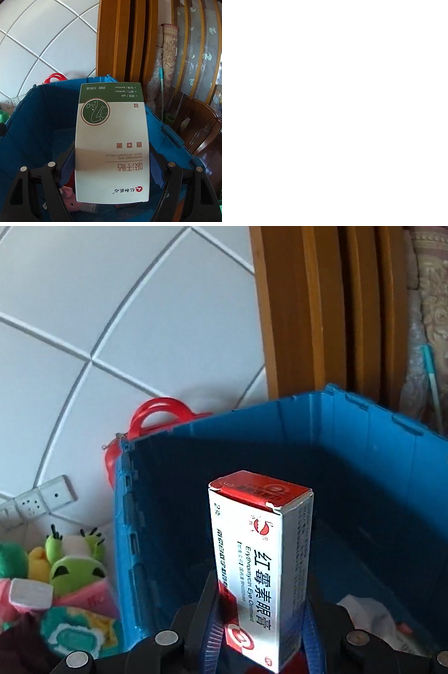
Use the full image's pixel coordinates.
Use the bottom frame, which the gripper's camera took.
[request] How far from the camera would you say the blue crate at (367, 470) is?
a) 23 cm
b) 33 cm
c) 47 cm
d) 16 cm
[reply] c
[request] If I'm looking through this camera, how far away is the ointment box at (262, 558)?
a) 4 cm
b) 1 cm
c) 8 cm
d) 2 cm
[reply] c
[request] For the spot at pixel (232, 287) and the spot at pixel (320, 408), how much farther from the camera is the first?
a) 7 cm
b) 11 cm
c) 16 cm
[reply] c
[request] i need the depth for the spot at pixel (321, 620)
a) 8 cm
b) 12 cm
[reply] a
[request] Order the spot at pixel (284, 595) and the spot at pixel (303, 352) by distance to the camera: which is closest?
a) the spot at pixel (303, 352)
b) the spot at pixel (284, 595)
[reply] b
